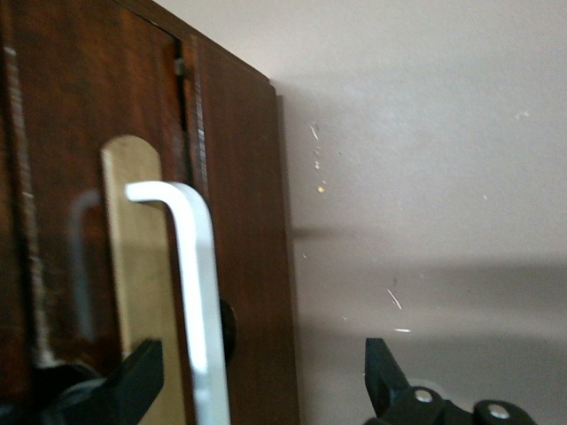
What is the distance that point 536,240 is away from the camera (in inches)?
8.30

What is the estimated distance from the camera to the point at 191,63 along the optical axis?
175 mm

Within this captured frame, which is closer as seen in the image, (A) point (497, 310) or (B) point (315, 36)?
(A) point (497, 310)

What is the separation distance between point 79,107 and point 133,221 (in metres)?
0.046

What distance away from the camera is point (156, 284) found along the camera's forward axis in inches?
5.75

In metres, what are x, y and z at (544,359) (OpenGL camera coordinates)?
(0.162, -0.090, -0.214)

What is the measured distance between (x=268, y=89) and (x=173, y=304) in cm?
17.2

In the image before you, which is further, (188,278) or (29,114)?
(188,278)

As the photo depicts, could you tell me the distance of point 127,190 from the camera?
0.451ft

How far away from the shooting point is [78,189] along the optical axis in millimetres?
122

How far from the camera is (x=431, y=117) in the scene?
228 millimetres

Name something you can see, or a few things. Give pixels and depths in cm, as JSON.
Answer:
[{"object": "handle", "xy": [199, 293], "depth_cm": 13.2}]

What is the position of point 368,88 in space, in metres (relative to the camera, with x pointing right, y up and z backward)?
(0.059, 0.091, -0.243)

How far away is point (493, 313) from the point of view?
22.3 centimetres

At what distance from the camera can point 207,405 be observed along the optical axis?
0.134 metres

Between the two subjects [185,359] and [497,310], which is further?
[497,310]

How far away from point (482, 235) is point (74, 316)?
228 mm

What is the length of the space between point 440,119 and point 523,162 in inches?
2.20
